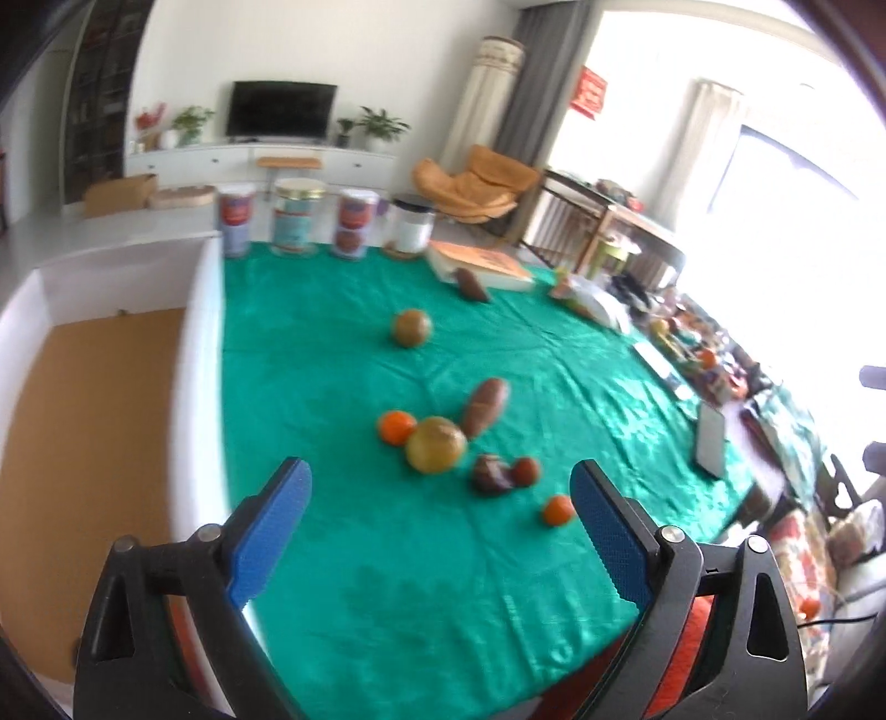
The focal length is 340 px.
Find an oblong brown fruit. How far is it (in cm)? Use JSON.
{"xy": [486, 406], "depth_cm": 34.9}
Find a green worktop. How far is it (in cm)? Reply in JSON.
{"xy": [388, 554], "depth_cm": 23.7}
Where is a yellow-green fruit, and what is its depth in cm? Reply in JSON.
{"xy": [436, 453], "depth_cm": 28.5}
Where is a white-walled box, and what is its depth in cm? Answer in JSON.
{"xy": [202, 355], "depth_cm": 22.2}
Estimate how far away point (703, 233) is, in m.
2.38
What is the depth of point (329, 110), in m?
2.07
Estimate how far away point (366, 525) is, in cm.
25.2
